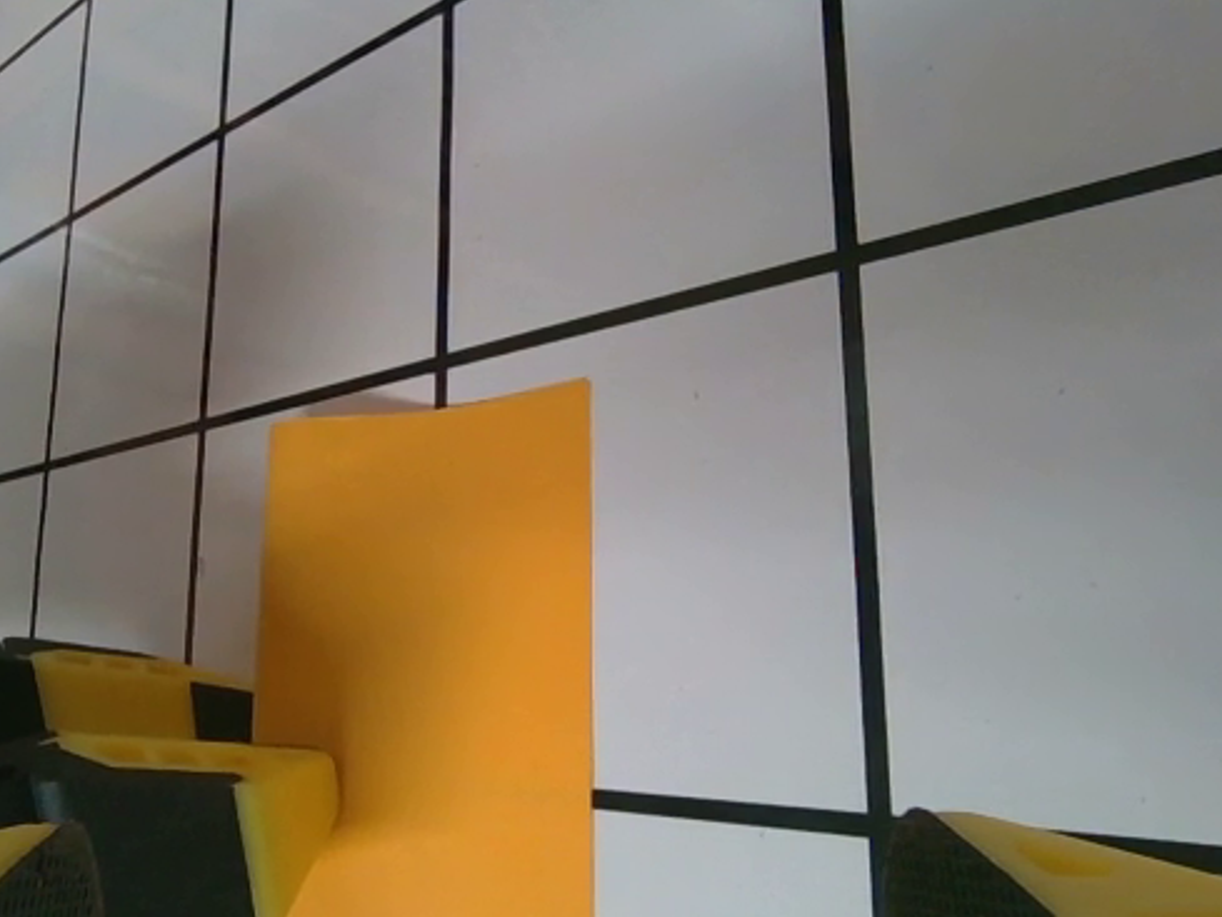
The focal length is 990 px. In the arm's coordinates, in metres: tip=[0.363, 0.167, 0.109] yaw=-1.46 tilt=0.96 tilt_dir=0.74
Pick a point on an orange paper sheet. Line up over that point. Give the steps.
Orange paper sheet: pixel (428, 535)
Spot straight below the gripper: (864, 821)
Error right in the picture ~ -0.095 m
Error up in the picture ~ 0.065 m
Picture right, in the arm's axes = (cos(yaw), sin(yaw)) = (cos(-1.46), sin(-1.46)) = (0.111, -0.994)
Picture up, in the arm's axes = (-sin(yaw), cos(yaw)) = (0.994, 0.111)
Move = error right * picture right + error up * picture up = -0.095 * (0.111, -0.994) + 0.065 * (0.994, 0.111) = (0.054, 0.102) m
Target = tip + move = (0.363, 0.167) + (0.054, 0.102) = (0.417, 0.269) m
Length of the move = sqrt(0.054**2 + 0.102**2) = 0.115 m
Lined up already (within 0.02 m)? 0.115 >= 0.02, so no
